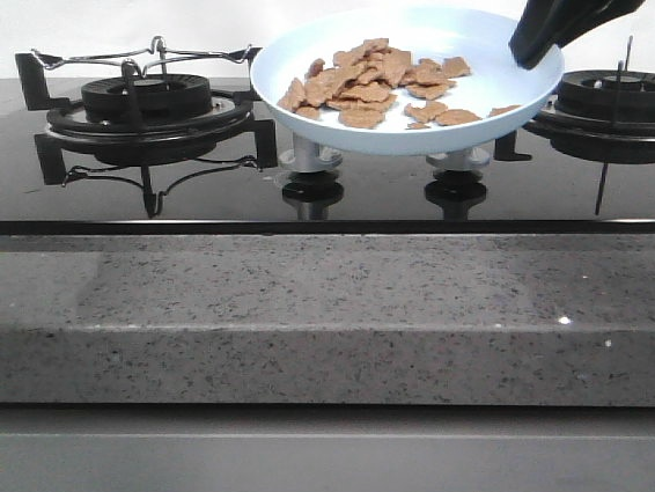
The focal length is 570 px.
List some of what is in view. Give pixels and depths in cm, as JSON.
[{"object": "black glass gas cooktop", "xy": [622, 149], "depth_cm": 44.8}, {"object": "black burner under pan", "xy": [184, 94], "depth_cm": 49.3}]
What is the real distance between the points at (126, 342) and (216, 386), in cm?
4.2
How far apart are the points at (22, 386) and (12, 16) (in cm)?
71.6
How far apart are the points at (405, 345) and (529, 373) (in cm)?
5.4
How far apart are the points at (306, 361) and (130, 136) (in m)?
0.303
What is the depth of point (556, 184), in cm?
50.1
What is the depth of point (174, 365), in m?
0.242
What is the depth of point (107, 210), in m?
0.874
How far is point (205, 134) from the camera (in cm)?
47.5
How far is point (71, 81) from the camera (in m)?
0.800
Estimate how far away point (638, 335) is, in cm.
23.1
